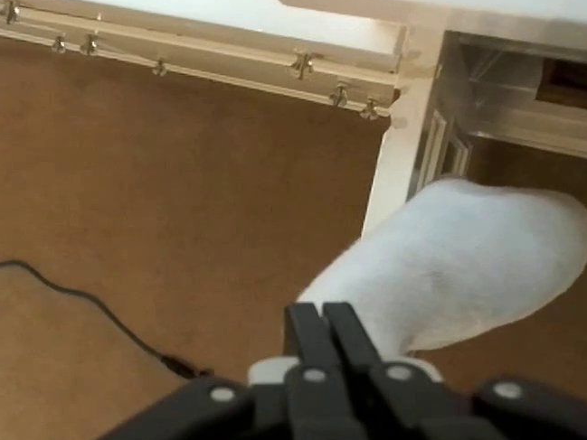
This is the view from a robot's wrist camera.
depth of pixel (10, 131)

174.9 centimeters

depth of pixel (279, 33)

60.9 centimeters

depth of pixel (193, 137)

159.0 centimeters

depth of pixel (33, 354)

175.4 centimeters

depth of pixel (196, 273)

160.1 centimeters

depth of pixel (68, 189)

170.0 centimeters

